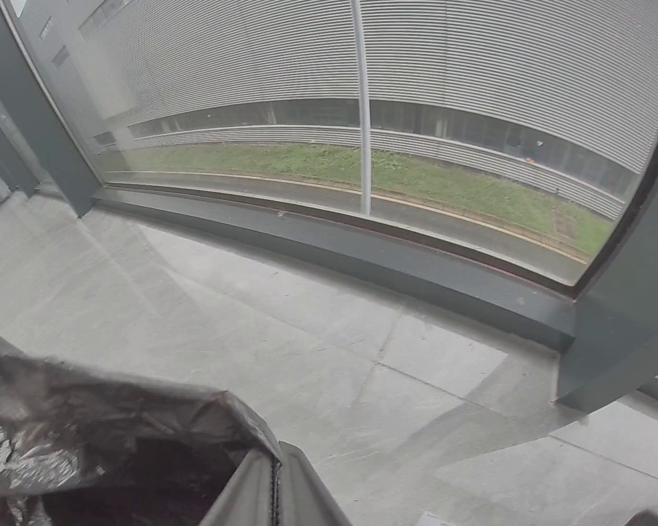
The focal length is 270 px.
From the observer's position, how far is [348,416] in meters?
0.305

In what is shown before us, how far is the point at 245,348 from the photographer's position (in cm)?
37.3

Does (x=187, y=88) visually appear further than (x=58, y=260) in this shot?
No

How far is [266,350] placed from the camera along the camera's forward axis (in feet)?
1.217

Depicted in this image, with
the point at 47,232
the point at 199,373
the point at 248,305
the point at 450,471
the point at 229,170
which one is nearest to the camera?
the point at 450,471

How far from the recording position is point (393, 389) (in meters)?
0.327

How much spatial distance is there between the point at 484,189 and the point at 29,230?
172.5cm

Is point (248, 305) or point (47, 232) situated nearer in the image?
point (248, 305)

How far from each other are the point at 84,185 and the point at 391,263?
106.5 centimetres

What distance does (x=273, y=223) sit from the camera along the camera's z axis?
489 mm

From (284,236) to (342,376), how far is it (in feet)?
0.826

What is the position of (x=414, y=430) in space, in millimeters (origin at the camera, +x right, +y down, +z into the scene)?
(112, 197, 290)

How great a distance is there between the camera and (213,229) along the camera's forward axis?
546mm

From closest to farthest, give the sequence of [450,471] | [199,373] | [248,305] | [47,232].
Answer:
[450,471] → [199,373] → [248,305] → [47,232]

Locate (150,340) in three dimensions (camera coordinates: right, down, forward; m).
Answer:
(-0.306, 0.128, 0.386)

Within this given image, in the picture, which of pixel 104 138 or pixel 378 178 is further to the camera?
pixel 104 138

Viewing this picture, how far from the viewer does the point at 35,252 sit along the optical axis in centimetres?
66.1

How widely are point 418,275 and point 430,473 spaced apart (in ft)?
0.846

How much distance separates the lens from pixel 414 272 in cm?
39.3

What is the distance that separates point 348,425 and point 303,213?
0.361 metres

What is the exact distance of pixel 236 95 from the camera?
400mm

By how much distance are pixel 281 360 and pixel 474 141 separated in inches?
15.06

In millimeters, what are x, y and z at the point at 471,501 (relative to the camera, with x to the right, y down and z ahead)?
(180, 257, 225)
